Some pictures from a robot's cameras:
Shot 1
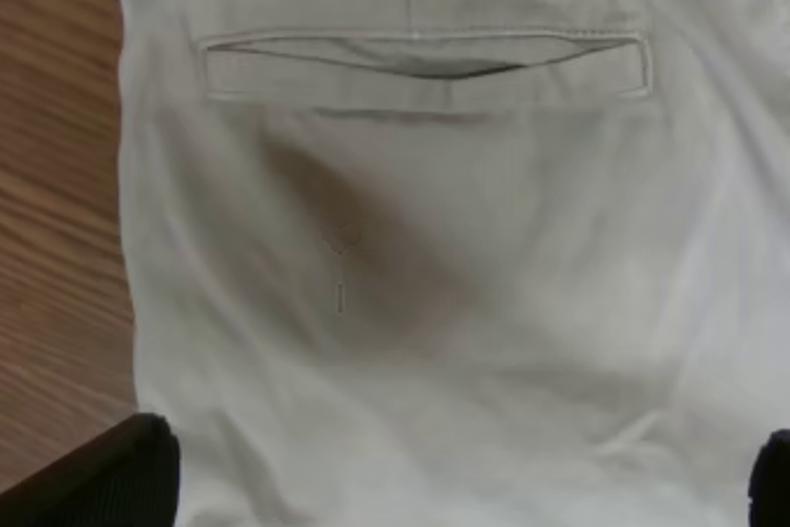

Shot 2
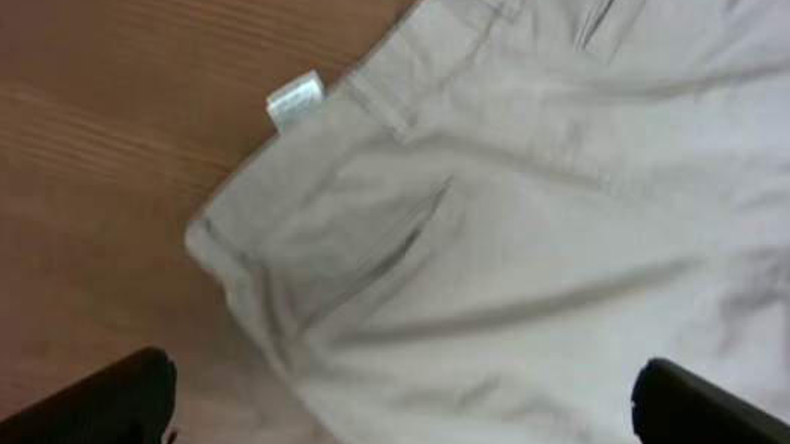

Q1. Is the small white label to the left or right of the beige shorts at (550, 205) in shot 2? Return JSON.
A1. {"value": "left"}

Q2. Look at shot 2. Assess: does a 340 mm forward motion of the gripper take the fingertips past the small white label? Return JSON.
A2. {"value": true}

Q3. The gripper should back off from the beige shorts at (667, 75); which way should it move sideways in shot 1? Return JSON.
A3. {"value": "left"}

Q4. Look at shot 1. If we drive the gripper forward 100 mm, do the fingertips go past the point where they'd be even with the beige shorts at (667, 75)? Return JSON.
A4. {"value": false}

